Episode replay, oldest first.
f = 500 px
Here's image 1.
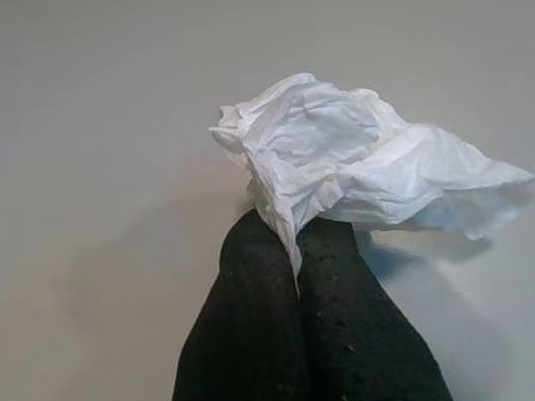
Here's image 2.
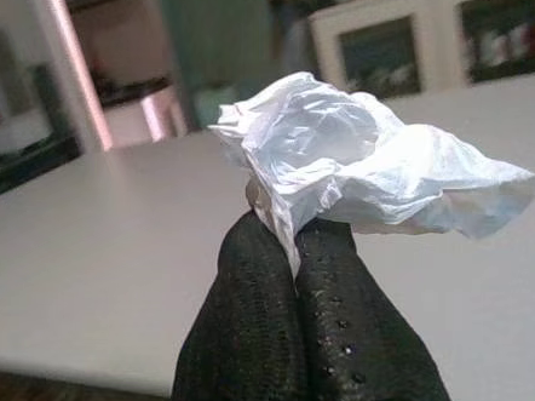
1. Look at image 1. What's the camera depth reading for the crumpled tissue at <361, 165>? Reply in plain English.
Its depth is about 4.0 inches.
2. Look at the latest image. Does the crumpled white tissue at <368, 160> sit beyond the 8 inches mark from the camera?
no
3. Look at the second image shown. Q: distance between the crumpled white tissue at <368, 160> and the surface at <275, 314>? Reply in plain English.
Just about 1.9 inches.
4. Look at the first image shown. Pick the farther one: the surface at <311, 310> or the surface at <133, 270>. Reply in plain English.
Farther: the surface at <133, 270>
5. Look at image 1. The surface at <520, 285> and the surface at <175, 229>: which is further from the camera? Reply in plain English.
The more distant is the surface at <175, 229>.
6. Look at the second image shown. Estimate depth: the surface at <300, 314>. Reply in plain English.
That's 2.6 inches.
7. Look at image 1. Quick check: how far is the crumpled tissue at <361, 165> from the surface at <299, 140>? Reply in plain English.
About 0.5 inches.
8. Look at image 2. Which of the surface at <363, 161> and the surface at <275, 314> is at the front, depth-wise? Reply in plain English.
The surface at <275, 314>, I think.
